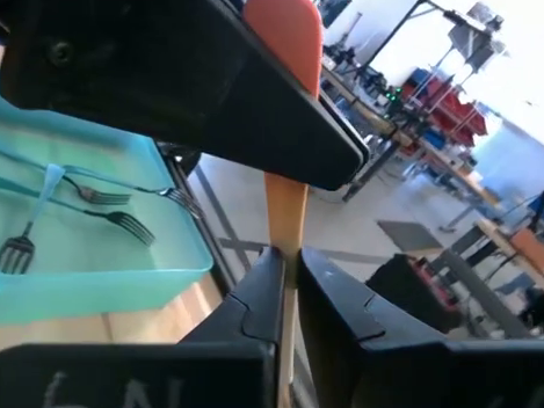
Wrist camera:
The red-handled fork @ x=287, y=205 appears at a camera distance of 0.1 m.
The spot at pixel x=508, y=45 appears at a camera distance of 4.6 m.
The spot at pixel x=288, y=230 appears at a camera distance of 0.1 m.
The spot at pixel x=519, y=140 appears at a camera distance of 4.9 m.
The spot at pixel x=472, y=307 appears at a camera distance of 2.6 m.
The spot at pixel x=128, y=151 appears at a camera distance of 0.5 m.
The distance between the lens and the spot at pixel x=478, y=329 is 2.5 m.
In the real scene, the spot at pixel x=508, y=45 and the red-handled fork @ x=287, y=205 are separated by 5.7 m, point to point.
